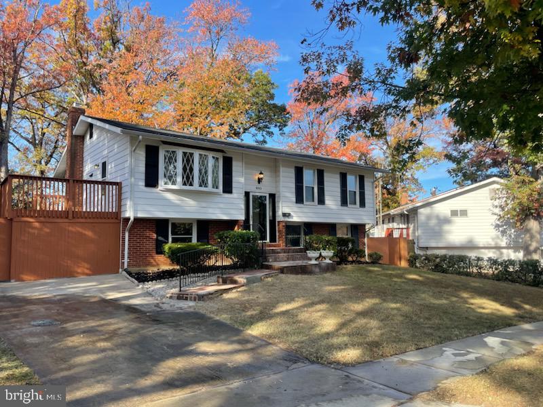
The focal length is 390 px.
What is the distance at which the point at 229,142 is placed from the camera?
18031 millimetres

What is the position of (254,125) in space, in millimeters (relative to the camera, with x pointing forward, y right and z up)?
(30219, -1287, 6067)

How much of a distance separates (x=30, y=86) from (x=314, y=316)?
25.3 m

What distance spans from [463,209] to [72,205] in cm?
2277

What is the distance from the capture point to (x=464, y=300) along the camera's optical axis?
33.0ft

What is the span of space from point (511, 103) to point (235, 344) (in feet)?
17.8

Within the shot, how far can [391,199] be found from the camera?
38.1 metres

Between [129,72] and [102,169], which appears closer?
[102,169]

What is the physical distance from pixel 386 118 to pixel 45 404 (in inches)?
366

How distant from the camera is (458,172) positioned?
1033 inches

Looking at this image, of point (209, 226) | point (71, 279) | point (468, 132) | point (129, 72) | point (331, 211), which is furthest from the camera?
point (129, 72)

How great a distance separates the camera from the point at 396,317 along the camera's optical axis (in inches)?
310

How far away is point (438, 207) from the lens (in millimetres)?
25859

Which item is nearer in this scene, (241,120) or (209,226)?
(209,226)

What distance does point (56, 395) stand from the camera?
3.98 metres

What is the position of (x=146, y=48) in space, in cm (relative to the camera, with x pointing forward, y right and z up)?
(2681, -855, 1065)

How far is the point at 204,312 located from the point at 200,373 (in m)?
3.39

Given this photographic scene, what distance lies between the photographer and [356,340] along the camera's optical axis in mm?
6402

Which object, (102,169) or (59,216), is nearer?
(59,216)

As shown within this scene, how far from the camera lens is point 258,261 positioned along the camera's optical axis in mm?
13180

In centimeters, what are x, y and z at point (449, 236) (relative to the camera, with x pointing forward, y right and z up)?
(2548, 1163, -215)

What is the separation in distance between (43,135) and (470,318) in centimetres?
3031

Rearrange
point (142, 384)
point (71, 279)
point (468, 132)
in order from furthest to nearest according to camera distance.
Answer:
point (71, 279) > point (468, 132) > point (142, 384)
